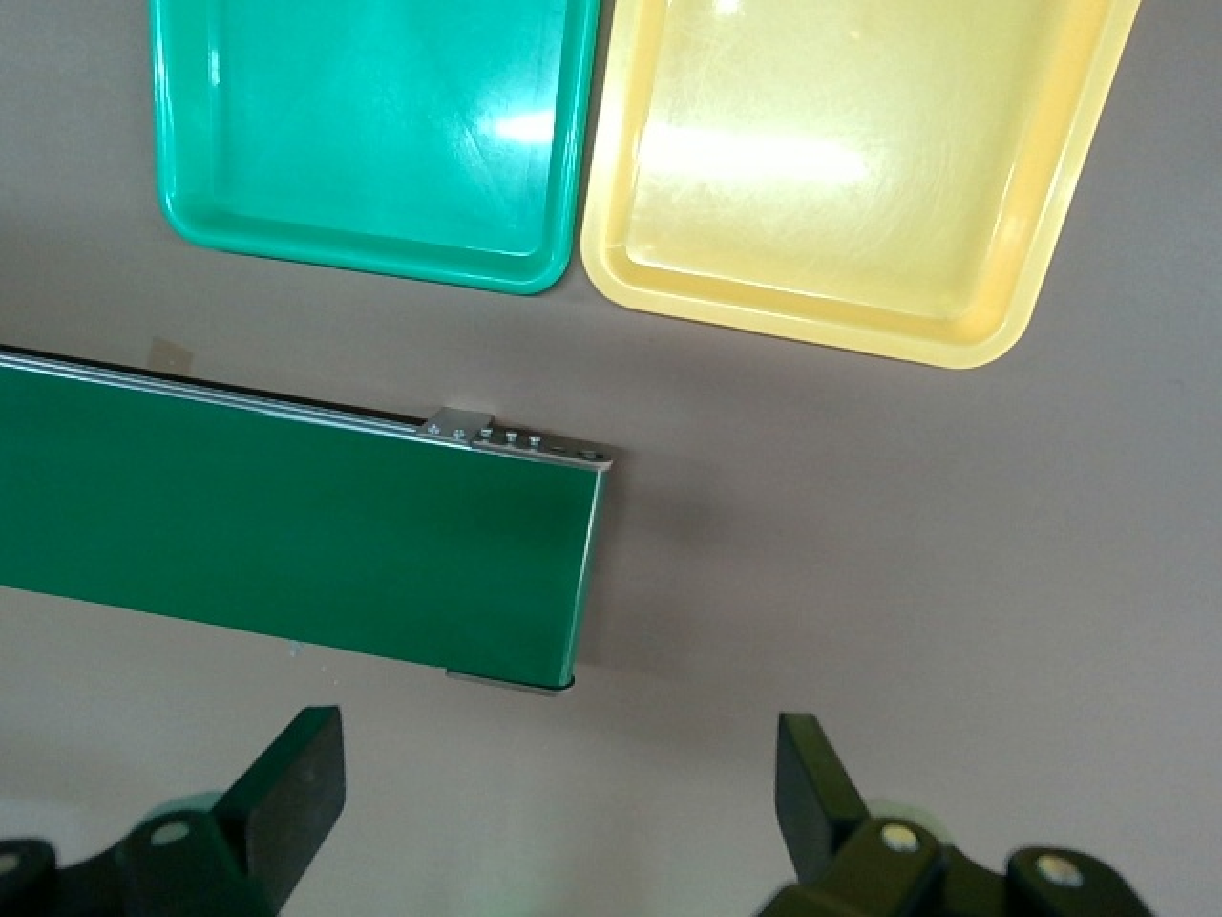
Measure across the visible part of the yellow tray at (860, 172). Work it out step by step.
True span ~ 26.3 cm
Edges: (602, 118), (1074, 189)
Apparent span = sqrt((1074 - 602)**2 + (189 - 118)**2) = 477 px
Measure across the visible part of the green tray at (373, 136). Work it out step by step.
True span ~ 25.5 cm
Edges: (155, 147), (583, 147)
Apparent span = 583 - 155 = 428 px
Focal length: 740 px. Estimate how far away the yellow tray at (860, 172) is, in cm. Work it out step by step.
Distance from the camera = focal length * true span / apparent span = 740 * 26.3 / 477 = 40.8 cm
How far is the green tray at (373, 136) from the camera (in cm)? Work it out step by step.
Distance from the camera = focal length * true span / apparent span = 740 * 25.5 / 428 = 44.1 cm
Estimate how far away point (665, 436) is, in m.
0.489
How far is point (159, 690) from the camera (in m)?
0.580
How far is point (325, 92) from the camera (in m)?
0.440
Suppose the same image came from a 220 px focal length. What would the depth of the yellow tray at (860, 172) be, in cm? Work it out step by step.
Distance from the camera = focal length * true span / apparent span = 220 * 26.3 / 477 = 12.1 cm
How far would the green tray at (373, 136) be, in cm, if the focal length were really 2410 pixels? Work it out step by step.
Distance from the camera = focal length * true span / apparent span = 2410 * 25.5 / 428 = 143.6 cm
